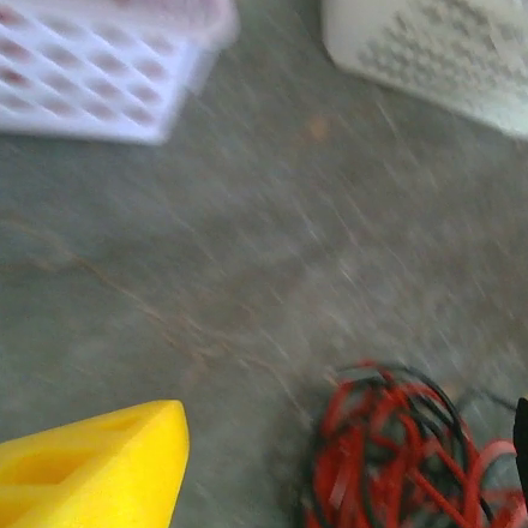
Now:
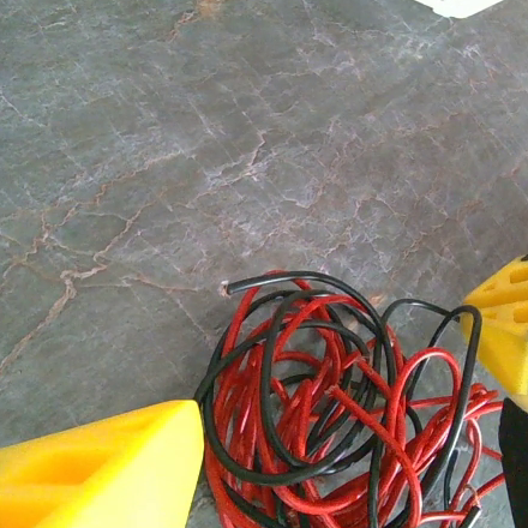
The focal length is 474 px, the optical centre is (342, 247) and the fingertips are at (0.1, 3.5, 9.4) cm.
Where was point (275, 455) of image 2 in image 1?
out of view
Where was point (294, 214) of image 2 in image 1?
[379, 309]
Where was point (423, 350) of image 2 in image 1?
[491, 439]
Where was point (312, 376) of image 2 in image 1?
[393, 459]
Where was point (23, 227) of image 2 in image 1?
[170, 310]
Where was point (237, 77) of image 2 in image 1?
[336, 188]
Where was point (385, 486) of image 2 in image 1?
out of view
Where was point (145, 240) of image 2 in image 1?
[260, 326]
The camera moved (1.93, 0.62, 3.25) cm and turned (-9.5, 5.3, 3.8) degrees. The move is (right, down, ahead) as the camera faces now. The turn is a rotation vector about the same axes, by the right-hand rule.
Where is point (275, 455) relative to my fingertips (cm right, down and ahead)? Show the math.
Same point in image 1: out of view, so can't triangulate
Depth ≈ 14.3 cm
Right of the camera = (x - centre x) * depth / focal length = (275 - 342) * 14.3 / 474 = -2.0 cm
Down from the camera = (y - centre y) * depth / focal length = (455 - 247) * 14.3 / 474 = 6.3 cm
From the fingertips = (right, down, depth) - fingertips = (-2.0, 6.3, 14.3) - (0.1, 3.5, 9.4) = (-2.1, 2.8, 4.9) cm
Between the fingers? no
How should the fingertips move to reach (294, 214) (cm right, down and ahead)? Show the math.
Same point in image 1: (379, 309)
Lens distortion: small
Corrected for the turn = (379, 309) rotated by (9.5, -5.3, -3.8) degrees = (336, 229)
Shift in x = 336 - 294 = 42 px
Pixels from centre = 336 - 342 = -6 px
Depth = (focal length * move right - pixels from centre * move ahead) / shift = (474 * 1.93 - (-6) * 3.25) / 42 = (914.82 - (-19.5)) / 42 = 934.32 / 42 = 22.2 cm
Right of the camera = (x - centre x) * depth / focal length = (294 - 342) * 22.2 / 474 = -2.2 cm
Down from the camera = (y - centre y) * depth / focal length = (214 - 247) * 22.2 / 474 = -1.5 cm
From the fingertips = (right, down, depth) - fingertips = (-2.2, -1.5, 22.2) - (0.1, 3.5, 9.4) = (-2.3, -5.0, 12.8) cm
Between the fingers? no
